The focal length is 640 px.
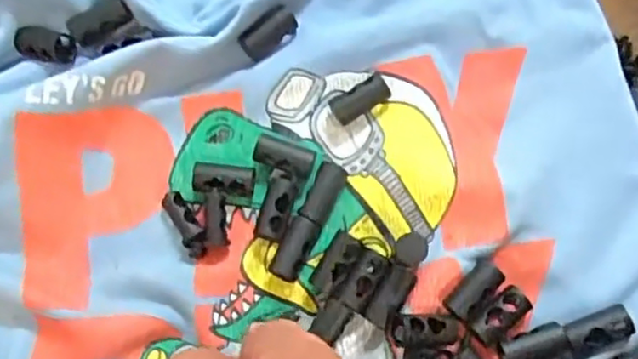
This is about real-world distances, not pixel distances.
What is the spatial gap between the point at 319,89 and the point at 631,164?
98 mm

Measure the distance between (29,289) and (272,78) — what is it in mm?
94

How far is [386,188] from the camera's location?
190mm

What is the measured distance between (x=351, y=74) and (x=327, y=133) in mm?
20

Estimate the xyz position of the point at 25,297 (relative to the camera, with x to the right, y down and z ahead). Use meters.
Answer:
(-0.082, 0.033, 0.180)

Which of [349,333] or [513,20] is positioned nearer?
[349,333]

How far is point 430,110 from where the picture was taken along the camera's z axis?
0.649 feet

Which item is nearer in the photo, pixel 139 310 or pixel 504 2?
pixel 139 310

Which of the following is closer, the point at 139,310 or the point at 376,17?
the point at 139,310

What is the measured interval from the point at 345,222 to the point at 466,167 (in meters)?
0.040

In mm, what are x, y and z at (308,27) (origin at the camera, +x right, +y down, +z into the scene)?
(-3, -48, 205)

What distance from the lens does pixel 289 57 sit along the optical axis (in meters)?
0.201

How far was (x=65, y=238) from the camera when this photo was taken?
0.193m

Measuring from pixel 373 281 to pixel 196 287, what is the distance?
0.167 ft

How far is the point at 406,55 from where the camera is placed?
20.1 centimetres

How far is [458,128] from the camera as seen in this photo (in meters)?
0.197

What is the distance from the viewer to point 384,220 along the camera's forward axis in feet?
0.625

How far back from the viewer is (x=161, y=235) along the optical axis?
193 mm

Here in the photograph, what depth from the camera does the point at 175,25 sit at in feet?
0.646

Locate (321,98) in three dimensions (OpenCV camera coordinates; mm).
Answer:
(1, -25, 202)

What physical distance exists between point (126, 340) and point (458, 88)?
0.124 metres
